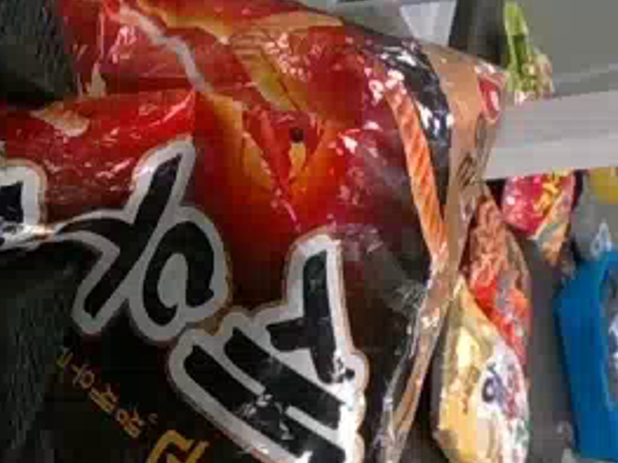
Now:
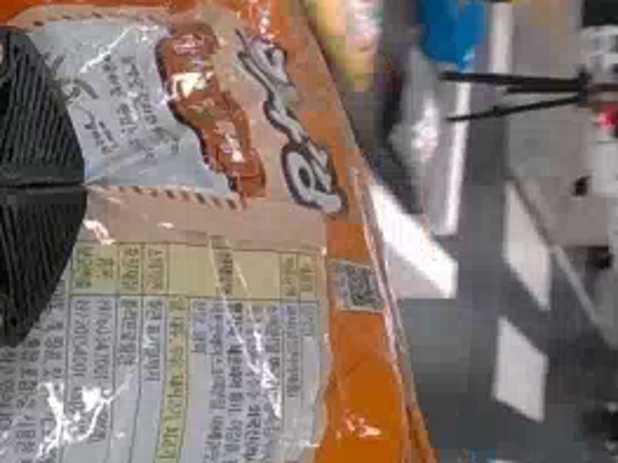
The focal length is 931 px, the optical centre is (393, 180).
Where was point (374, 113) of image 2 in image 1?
out of view
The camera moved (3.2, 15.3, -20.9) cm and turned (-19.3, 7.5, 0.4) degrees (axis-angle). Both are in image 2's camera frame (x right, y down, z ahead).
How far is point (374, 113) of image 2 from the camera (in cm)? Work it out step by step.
Match in image 1: out of view, so can't triangulate
Estimated depth ≈ 145.5 cm
